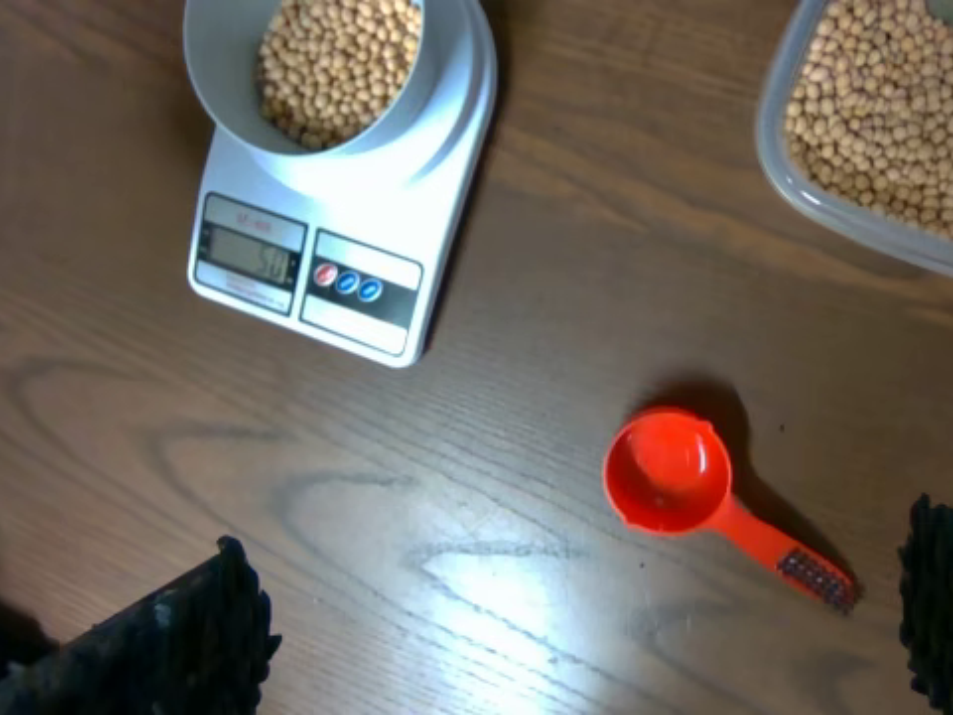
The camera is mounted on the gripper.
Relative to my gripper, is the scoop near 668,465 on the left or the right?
right
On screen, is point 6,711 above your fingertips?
no
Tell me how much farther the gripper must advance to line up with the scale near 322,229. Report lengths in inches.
approximately 11.1 in
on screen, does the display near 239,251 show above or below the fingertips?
above
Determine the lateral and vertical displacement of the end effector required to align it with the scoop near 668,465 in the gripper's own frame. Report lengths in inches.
right: 2.2 in, down: 4.9 in
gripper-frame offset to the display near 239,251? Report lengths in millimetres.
left: 189 mm, down: 29 mm, forward: 289 mm
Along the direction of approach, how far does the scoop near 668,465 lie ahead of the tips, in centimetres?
approximately 21.5 cm
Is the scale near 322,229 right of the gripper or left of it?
left
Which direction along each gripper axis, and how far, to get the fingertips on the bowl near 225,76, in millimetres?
left: 165 mm, up: 65 mm, forward: 264 mm
